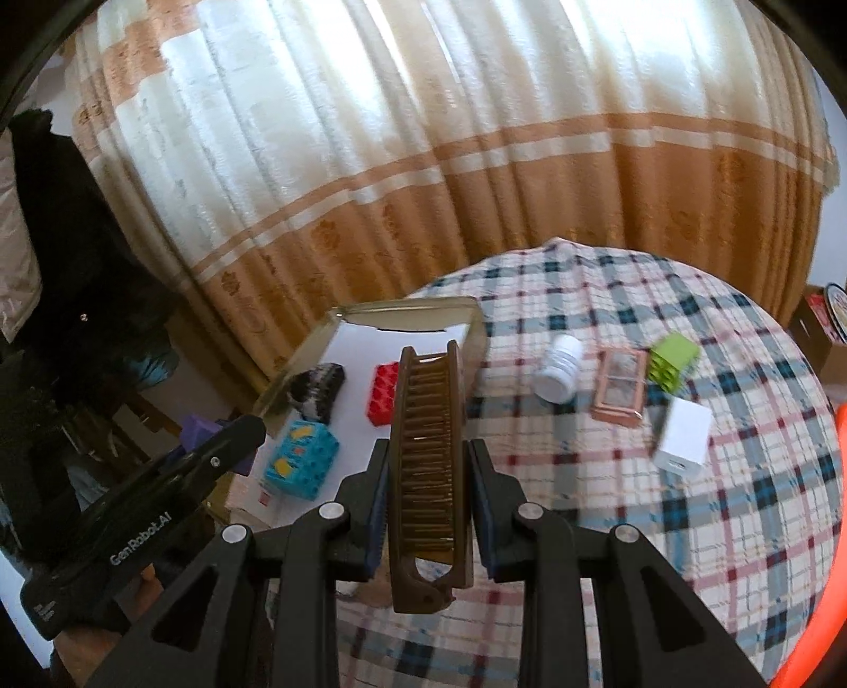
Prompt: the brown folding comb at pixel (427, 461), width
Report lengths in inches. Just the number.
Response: 1.0

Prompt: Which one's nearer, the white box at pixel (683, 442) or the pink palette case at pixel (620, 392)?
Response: white box

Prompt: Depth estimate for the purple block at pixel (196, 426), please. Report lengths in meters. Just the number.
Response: 0.135

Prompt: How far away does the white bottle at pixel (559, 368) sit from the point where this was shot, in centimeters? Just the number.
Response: 24.5

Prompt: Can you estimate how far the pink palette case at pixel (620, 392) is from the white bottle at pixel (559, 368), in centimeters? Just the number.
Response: 5.5

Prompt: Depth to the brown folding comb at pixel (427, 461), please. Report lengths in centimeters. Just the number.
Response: 10.1

